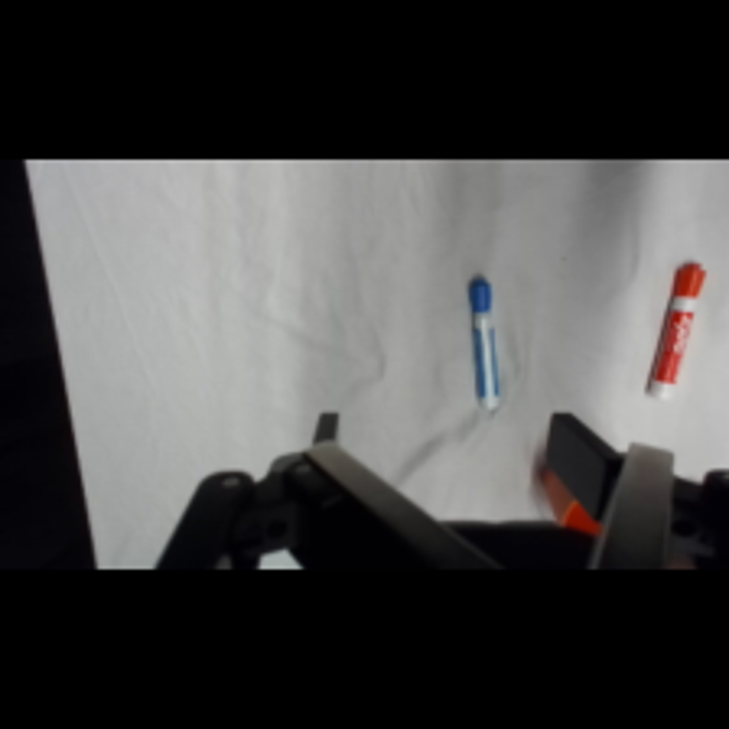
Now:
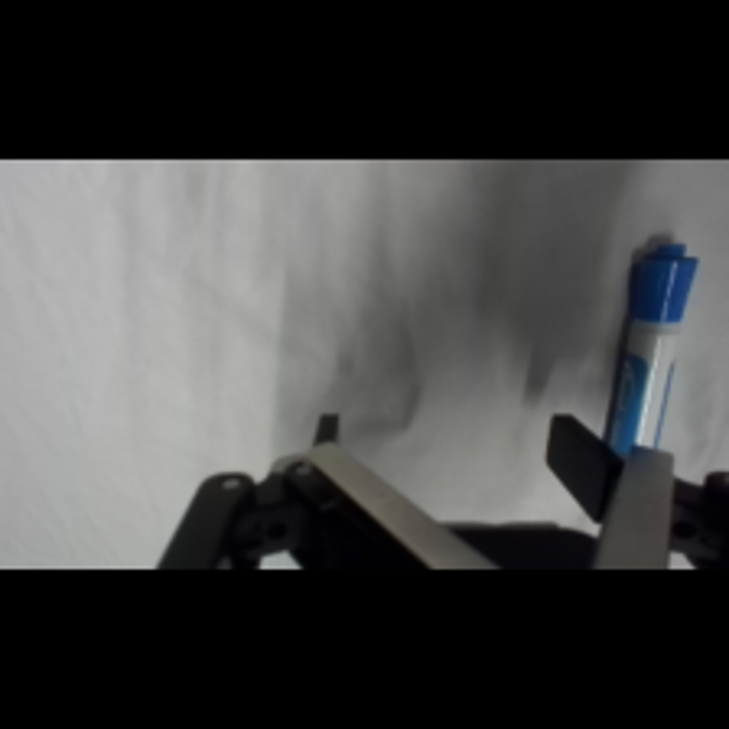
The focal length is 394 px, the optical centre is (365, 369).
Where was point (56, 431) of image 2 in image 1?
[195, 404]
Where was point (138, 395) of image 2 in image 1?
[240, 377]
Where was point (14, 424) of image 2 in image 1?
[171, 404]
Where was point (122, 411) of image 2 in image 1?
[231, 387]
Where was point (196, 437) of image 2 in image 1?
[271, 396]
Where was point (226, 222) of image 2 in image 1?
[282, 288]
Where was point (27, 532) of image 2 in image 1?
[174, 469]
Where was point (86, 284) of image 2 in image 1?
[214, 324]
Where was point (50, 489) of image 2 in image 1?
[189, 440]
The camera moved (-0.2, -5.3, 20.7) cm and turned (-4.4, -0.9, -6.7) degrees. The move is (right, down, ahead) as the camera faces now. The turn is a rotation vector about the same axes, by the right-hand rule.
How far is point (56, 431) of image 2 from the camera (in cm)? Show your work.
Match in image 1: (195, 404)
Lens distortion: small
Without the rotation = (195, 404) rotated by (4.4, 0.9, 6.7) degrees = (201, 354)
Disparity in x = 201 − 56 = 145 px
Pixels from centre = 201 − 365 = -164 px
Depth = (focal length × move right − pixels from centre × move ahead) ÷ disparity = (394 × (-0.2) − (-164) × 20.7) ÷ 145 = (-78.8 − (-3394.8)) ÷ 145 = 3316 ÷ 145 = 22.9 cm
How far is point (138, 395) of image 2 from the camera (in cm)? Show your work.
Match in image 1: (240, 377)
Lens distortion: small
Without the rotation = (240, 377) rotated by (4.4, 0.9, 6.7) degrees = (248, 333)
Disparity in x = 248 − 138 = 110 px
Pixels from centre = 248 − 365 = -117 px
Depth = (focal length × move right − pixels from centre × move ahead) ÷ disparity = (394 × (-0.2) − (-117) × 20.7) ÷ 110 = (-78.8 − (-2421.9)) ÷ 110 = 2343.1 ÷ 110 = 21.3 cm
